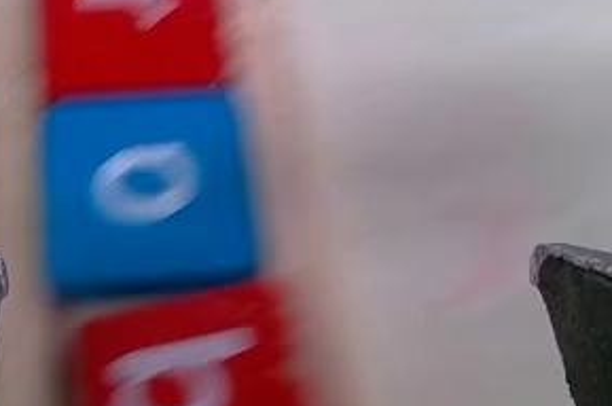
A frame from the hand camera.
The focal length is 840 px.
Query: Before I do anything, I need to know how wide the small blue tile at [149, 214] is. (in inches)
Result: 1.2
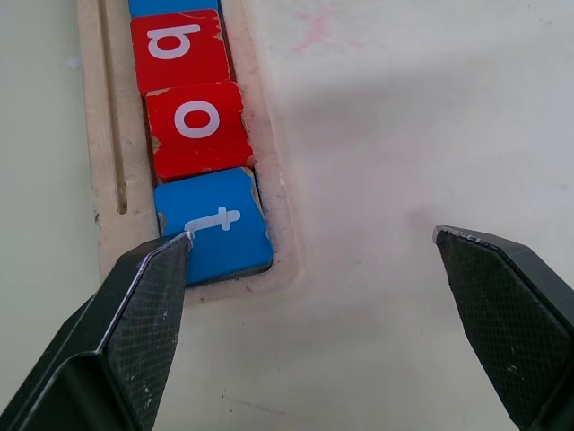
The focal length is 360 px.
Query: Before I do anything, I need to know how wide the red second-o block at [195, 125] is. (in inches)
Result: 1.1
